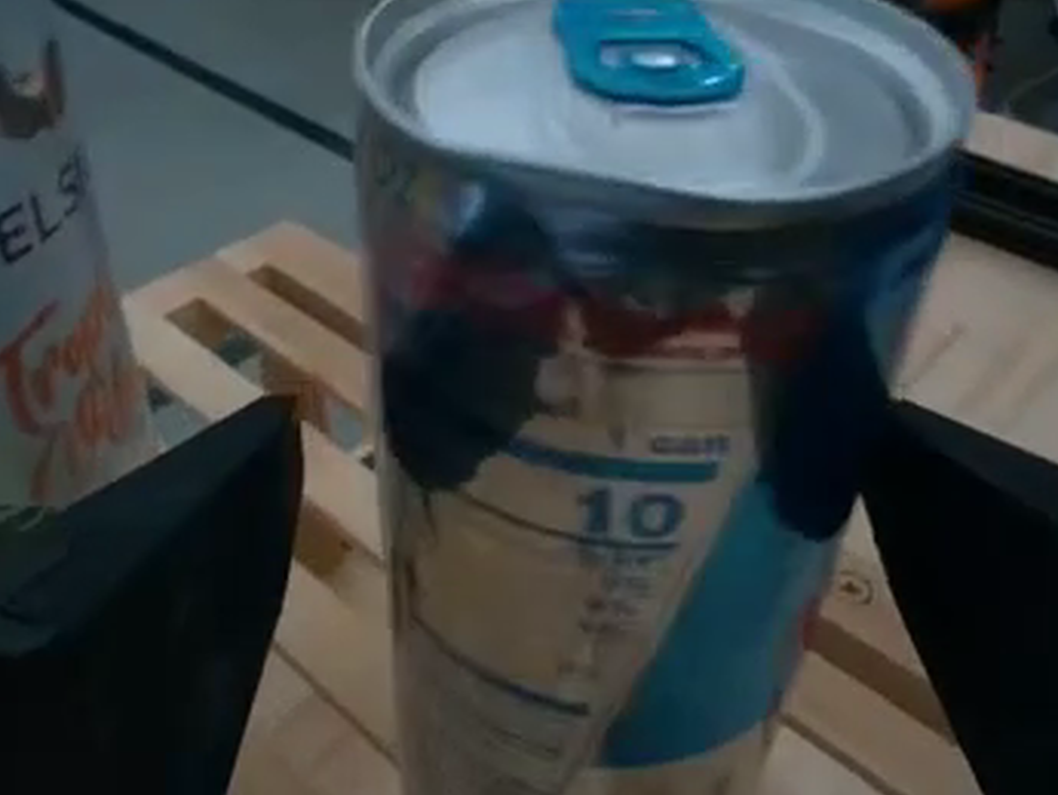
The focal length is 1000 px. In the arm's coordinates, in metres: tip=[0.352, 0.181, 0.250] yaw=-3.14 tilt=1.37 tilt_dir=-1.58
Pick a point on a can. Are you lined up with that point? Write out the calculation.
Can: at (663, 121)
Going straight down, the gripper lands at: (606, 456)
Offset right in the image: about -0.001 m
Offset up in the image: about -0.014 m (measured parallel to the ground, though from here the point appears above the landing spot)
Image right, in the arm's axes = (cos(yaw), sin(yaw)) = (cos(-3.14), sin(-3.14)) = (-1.000, -0.002)
Image up, in the arm's axes = (-sin(yaw), cos(yaw)) = (0.002, -1.000)
Move = offset right * image right + offset up * image up = -0.001 * (-1.000, -0.002) + (-0.014) * (0.002, -1.000) = (0.001, 0.014) m
Target = tip + move = (0.352, 0.181) + (0.001, 0.014) = (0.353, 0.195) m
Length of the move = sqrt(0.001^2 + 0.014^2) = 0.014 m
Lined up (within 0.02 m)? 0.014 < 0.02, so yes
